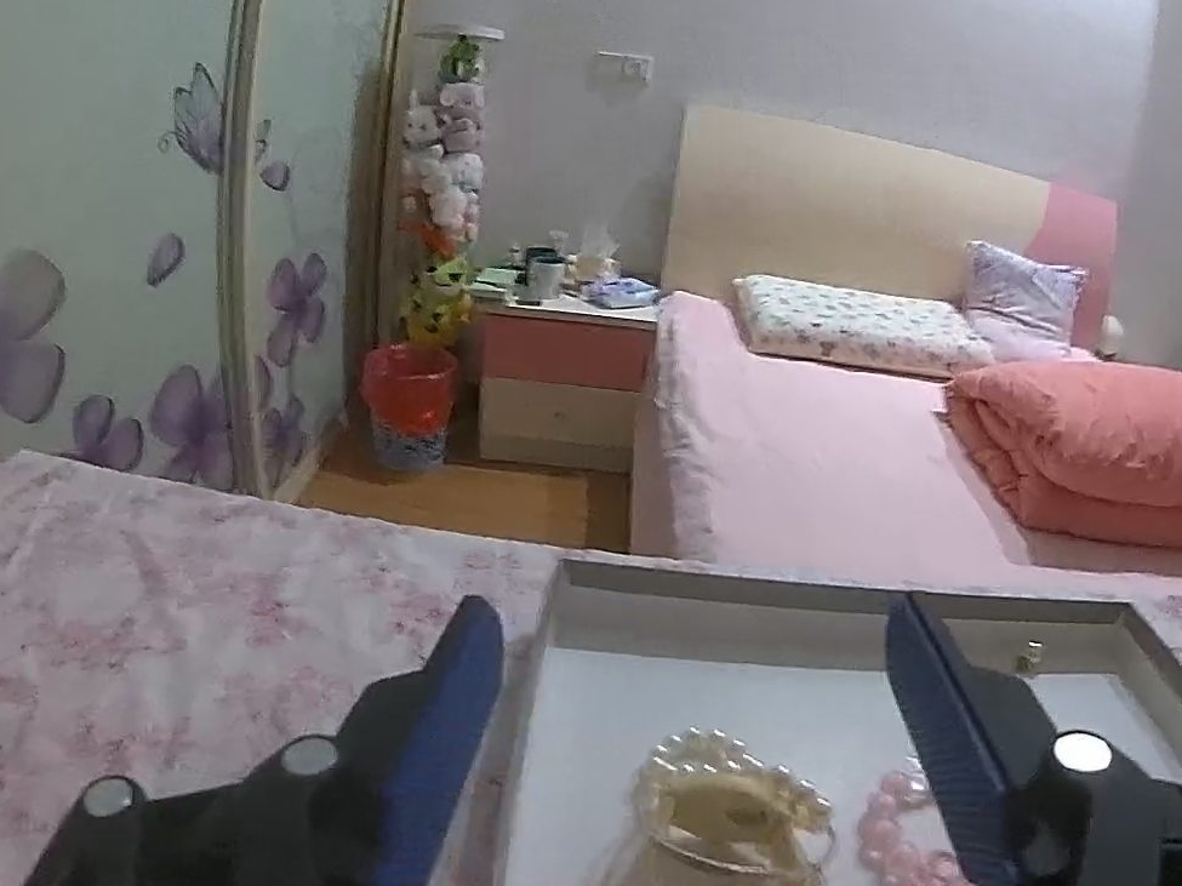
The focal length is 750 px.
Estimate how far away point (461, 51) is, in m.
1.770
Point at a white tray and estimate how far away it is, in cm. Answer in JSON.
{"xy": [641, 655], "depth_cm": 34.0}
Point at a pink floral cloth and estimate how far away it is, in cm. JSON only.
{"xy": [76, 622], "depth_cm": 26.1}
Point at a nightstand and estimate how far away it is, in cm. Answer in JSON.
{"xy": [567, 365], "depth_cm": 193.2}
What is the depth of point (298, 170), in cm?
147.0
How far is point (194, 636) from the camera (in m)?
0.282
